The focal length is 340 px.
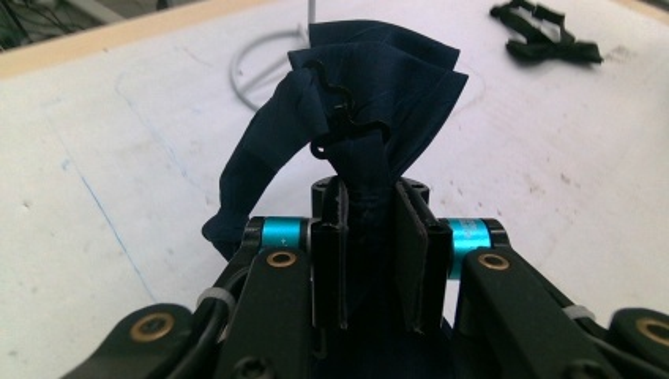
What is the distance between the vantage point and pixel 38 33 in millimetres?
1300

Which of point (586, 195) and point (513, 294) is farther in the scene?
point (586, 195)

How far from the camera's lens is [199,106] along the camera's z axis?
0.276m

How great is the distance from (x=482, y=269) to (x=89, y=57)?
0.360 m

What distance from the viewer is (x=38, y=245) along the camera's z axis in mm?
197

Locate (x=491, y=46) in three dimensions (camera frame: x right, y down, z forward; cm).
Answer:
(17.2, -15.7, 37.5)

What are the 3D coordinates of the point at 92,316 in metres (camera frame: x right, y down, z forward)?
(-0.127, 0.067, 0.178)

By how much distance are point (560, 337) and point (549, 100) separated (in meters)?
0.346

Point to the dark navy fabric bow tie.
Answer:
(371, 119)

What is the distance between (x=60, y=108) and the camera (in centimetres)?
26.1

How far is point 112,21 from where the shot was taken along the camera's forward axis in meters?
1.330

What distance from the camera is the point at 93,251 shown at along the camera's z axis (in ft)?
0.650

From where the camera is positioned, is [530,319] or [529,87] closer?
[530,319]

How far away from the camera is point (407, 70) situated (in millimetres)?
84

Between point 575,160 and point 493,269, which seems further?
point 575,160

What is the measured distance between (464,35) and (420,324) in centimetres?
38.7

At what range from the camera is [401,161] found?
88mm

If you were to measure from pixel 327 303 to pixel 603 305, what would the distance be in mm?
217
